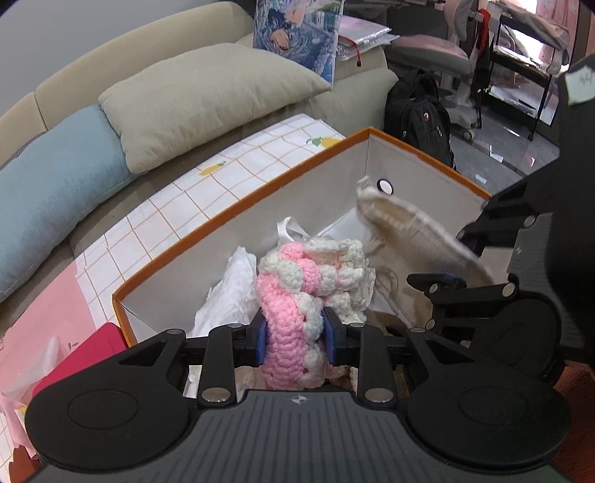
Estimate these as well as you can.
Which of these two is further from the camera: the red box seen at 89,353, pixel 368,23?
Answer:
Farther: pixel 368,23
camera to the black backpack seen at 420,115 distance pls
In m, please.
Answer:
Depth: 0.663 m.
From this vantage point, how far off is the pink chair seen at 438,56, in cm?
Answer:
Estimated at 90.3 cm.
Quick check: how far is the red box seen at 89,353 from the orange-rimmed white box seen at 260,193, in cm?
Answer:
Roughly 18.0 cm in a straight line.
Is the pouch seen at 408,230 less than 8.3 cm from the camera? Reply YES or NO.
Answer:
NO
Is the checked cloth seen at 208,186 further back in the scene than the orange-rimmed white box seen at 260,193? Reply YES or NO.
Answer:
YES
